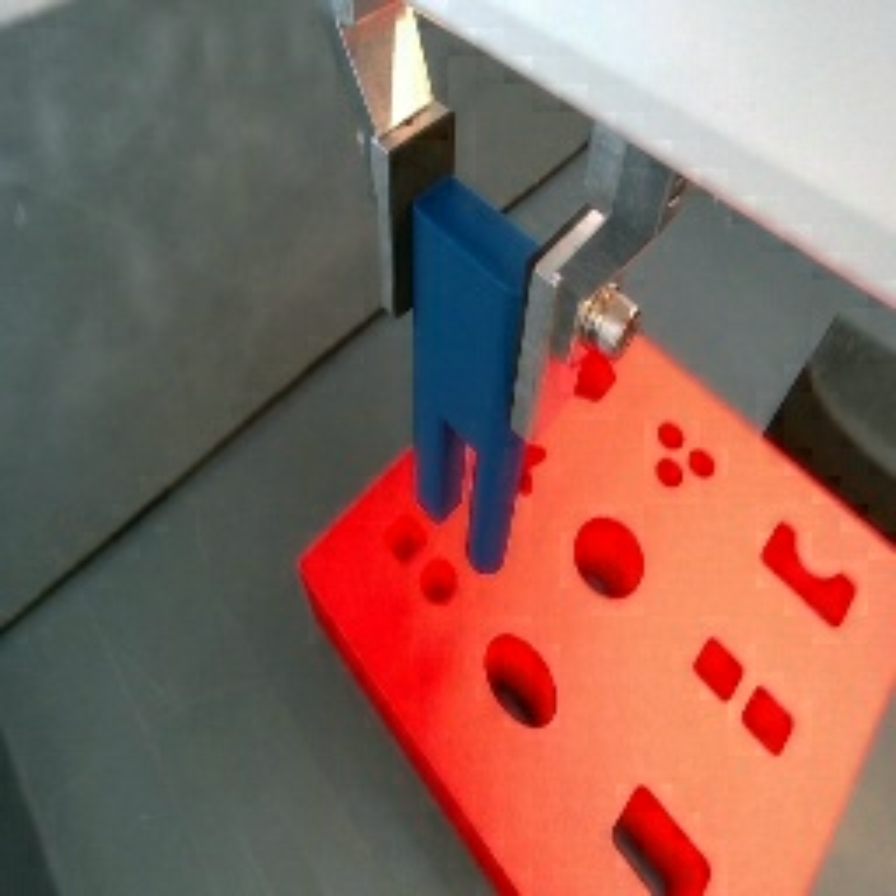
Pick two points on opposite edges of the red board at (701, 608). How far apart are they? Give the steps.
Physical span ≈ 24.4 cm
Edge pixels: (435, 787), (848, 511)
Apparent span = √((848 − 435)² + (787 − 511)²) = 497 px
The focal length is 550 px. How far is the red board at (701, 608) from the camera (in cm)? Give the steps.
Depth = focal length × physical span / apparent span = 550 × 24.4 / 497 = 27.0 cm
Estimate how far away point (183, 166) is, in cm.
34.2
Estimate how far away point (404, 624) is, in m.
0.265
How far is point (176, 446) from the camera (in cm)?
35.0
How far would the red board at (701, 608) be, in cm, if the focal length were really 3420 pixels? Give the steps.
Depth = focal length × physical span / apparent span = 3420 × 24.4 / 497 = 167.9 cm
